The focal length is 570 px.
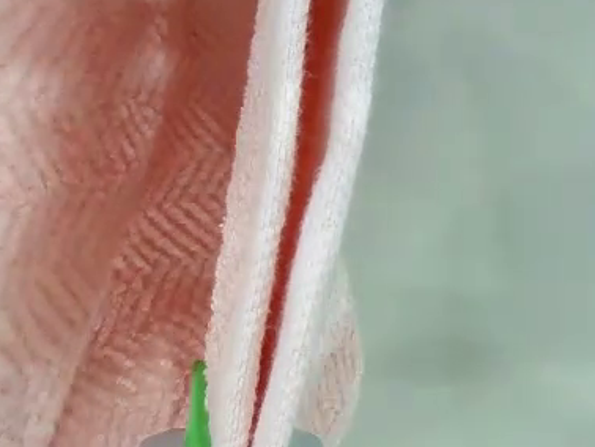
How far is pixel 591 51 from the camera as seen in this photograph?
448 millimetres

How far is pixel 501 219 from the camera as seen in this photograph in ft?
1.603

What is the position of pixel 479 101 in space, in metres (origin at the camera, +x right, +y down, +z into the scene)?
(0.160, -0.106, 0.477)

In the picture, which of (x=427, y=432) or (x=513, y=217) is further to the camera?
(x=427, y=432)

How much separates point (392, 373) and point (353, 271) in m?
0.108

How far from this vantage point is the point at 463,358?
0.515 meters

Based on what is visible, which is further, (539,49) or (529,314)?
(529,314)

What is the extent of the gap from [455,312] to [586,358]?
14.1 cm

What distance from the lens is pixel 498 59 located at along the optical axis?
18.38 inches

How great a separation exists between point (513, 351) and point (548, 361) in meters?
0.037

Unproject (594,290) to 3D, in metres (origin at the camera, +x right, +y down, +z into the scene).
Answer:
(0.277, 0.059, 0.481)

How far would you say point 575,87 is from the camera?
0.457 meters

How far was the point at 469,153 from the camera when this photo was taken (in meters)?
0.485

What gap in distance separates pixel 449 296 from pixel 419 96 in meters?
0.181

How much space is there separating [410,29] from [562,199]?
0.659ft

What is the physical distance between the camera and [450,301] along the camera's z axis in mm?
509

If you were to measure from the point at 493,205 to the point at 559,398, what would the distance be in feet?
0.667

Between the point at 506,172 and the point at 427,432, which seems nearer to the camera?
the point at 506,172

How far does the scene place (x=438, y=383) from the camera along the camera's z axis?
52.3cm

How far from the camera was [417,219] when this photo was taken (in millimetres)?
503

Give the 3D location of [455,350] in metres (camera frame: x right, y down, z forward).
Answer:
(0.150, 0.117, 0.515)
